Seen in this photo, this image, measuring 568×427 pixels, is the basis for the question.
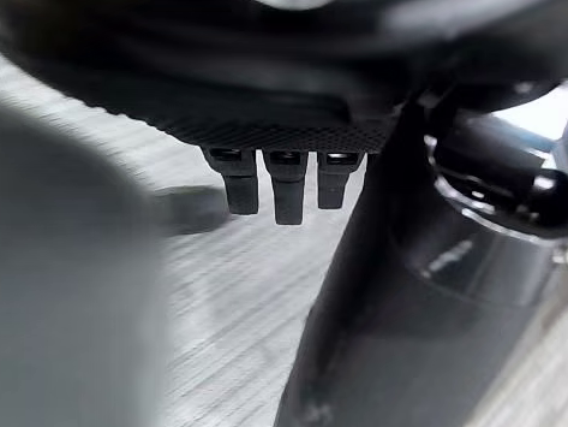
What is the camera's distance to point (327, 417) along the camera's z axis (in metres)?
0.091

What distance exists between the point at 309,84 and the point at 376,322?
0.055 m

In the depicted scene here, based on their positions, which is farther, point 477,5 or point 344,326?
point 344,326

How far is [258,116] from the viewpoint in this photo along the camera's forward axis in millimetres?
71

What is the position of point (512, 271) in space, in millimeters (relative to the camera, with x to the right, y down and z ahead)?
(43, 11, 64)

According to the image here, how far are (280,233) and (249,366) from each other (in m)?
0.239

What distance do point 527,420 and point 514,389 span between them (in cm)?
9.6

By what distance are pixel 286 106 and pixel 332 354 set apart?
6.0cm

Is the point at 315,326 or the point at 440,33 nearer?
the point at 440,33

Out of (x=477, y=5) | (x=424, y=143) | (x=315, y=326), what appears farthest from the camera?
(x=315, y=326)

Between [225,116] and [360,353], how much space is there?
0.201 feet

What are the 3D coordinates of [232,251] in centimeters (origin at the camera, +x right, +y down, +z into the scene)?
(-8.8, 6.8, 65.2)

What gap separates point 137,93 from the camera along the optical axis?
0.227 feet

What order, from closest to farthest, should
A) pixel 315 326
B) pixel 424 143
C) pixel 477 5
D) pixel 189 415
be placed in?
pixel 477 5 → pixel 424 143 → pixel 315 326 → pixel 189 415

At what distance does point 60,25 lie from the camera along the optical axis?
0.060 meters

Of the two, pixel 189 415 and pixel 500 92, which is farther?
pixel 189 415

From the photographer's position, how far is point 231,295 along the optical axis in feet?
2.107

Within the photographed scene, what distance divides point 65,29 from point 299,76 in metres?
0.036

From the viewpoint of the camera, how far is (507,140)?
0.067m

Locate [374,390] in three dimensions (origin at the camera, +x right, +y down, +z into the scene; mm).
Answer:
(21, 42, 84)

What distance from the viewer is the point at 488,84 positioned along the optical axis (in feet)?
0.203

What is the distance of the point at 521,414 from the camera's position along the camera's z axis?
34.83 inches

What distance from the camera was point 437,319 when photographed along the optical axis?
7.5 centimetres
